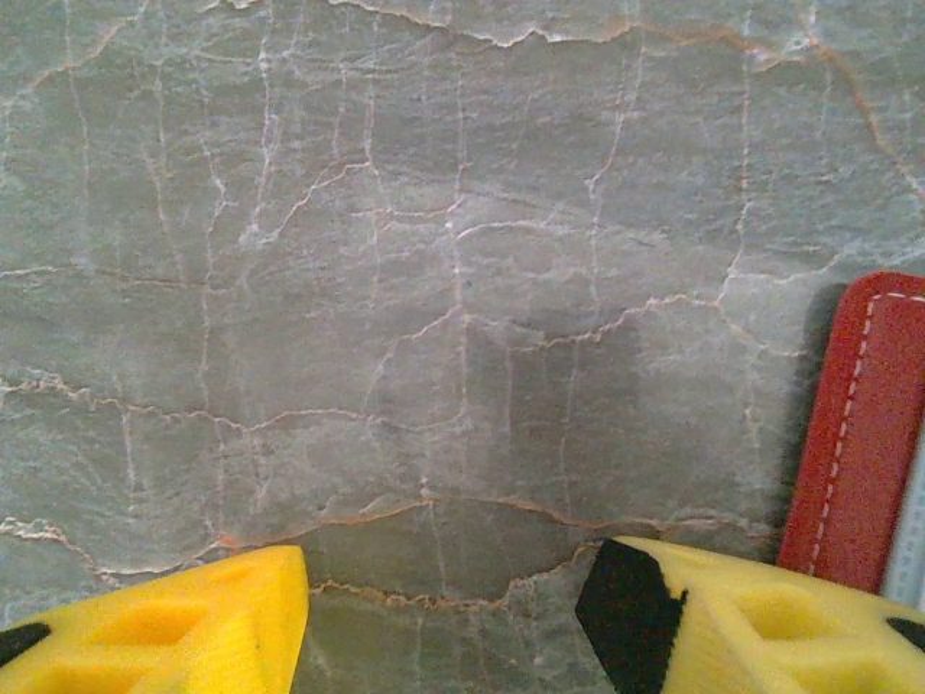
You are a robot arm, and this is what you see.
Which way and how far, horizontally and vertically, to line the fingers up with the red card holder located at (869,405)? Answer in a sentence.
For the TCP to aim directly at the red card holder located at (869,405), the required in-plane correction is 5.9 cm to the right and 2.9 cm up.
